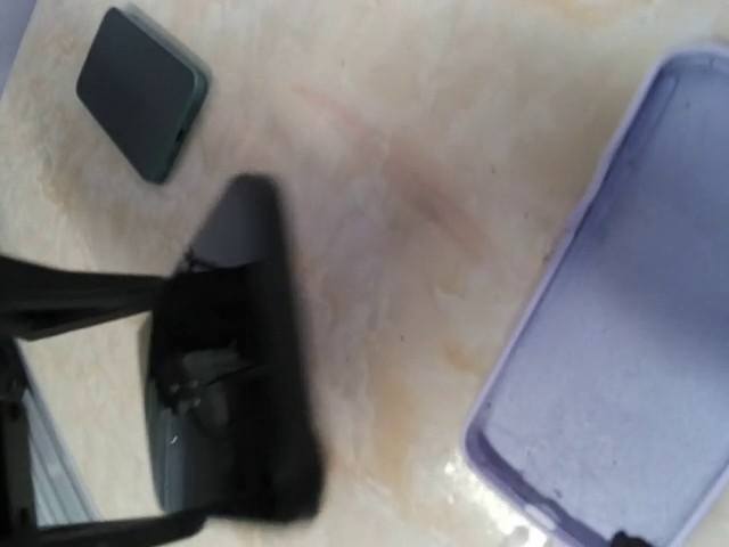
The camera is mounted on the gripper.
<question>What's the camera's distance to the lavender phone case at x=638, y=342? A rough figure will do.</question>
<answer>16 cm</answer>
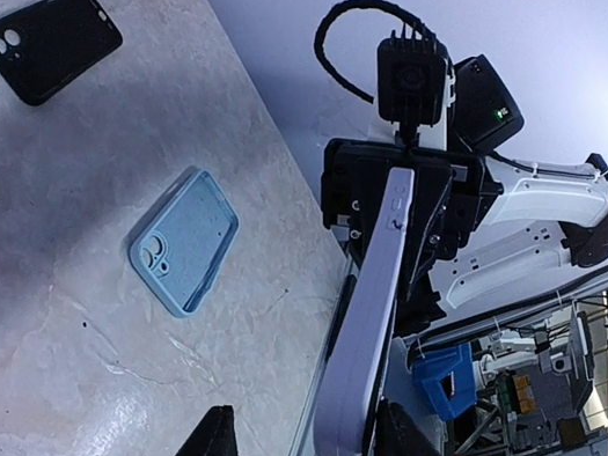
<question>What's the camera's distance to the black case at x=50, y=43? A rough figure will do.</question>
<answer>26 cm</answer>
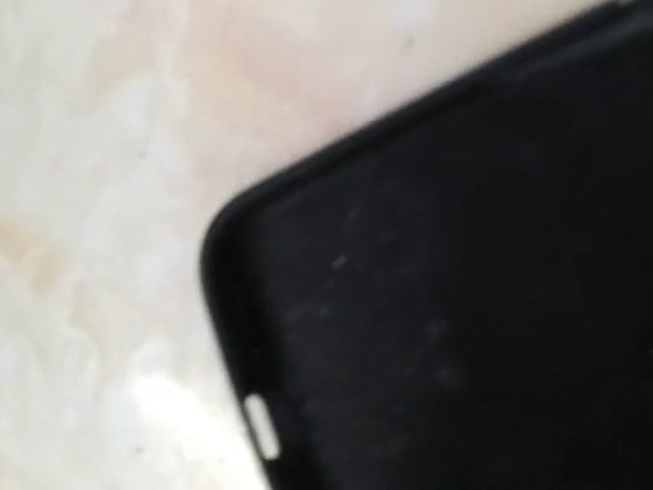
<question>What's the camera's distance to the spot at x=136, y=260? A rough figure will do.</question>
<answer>15 cm</answer>
